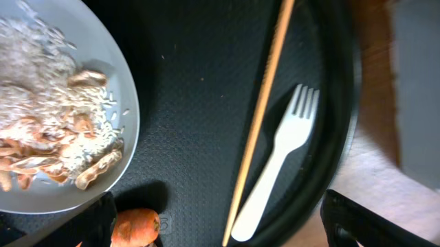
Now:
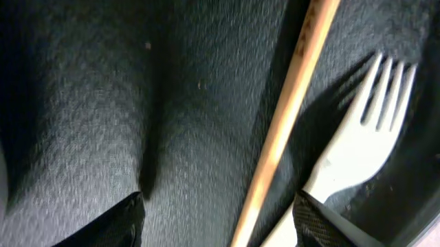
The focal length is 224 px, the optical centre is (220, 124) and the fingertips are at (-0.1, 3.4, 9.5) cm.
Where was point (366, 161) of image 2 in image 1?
[299, 134]
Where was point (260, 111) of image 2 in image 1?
[249, 110]
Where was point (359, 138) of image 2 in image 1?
[295, 123]
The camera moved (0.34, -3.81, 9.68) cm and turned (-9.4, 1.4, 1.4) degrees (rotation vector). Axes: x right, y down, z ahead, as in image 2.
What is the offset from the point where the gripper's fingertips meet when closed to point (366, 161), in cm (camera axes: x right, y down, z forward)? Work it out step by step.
Same point in image 1: (299, 134)
Lens distortion: small
Corrected for the turn = (299, 134) rotated by (9.4, -1.4, -1.4) degrees = (293, 95)
Disparity in x = 293 − 366 = -73 px
Pixels from centre = 293 − 220 = 73 px
Depth = (focal length × move right − pixels from centre × move ahead) / disparity = (224 × 0.34 − 73 × 9.68) / (-73) = (76.16 − 706.64) / (-73) = -630.48 / (-73) = 8.6 cm
Right of the camera = (x − centre x) × depth / focal length = (366 − 220) × 8.6 / 224 = 5.6 cm
Down from the camera = (y − centre y) × depth / focal length = (161 − 124) × 8.6 / 224 = 1.4 cm
Offset = (right, down, depth) − fingertips = (5.6, 1.4, 8.6) − (-0.1, 3.4, 9.5) = (5.7, -2.0, -0.9) cm
Would closing now pinch that exact spot? no
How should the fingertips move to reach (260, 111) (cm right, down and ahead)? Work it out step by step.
Same point in image 1: (249, 110)
Lens distortion: small
Corrected for the turn = (249, 110) rotated by (9.4, -1.4, -1.4) degrees = (243, 72)
Disparity in y = 72 − 111 = -39 px
Pixels from centre = 72 − 124 = -52 px
Depth = (focal length × move down − pixels from centre × move ahead) / disparity = (224 × (-3.81) − (-52) × 9.68) / (-39) = (-853.44 − (-503.36)) / (-39) = -350.08 / (-39) = 9.0 cm
Right of the camera = (x − centre x) × depth / focal length = (260 − 220) × 9.0 / 224 = 1.6 cm
Down from the camera = (y − centre y) × depth / focal length = (111 − 124) × 9.0 / 224 = -0.5 cm
Offset = (right, down, depth) − fingertips = (1.6, -0.5, 9.0) − (-0.1, 3.4, 9.5) = (1.7, -3.9, -0.5) cm
Would closing now pinch that exact spot? no
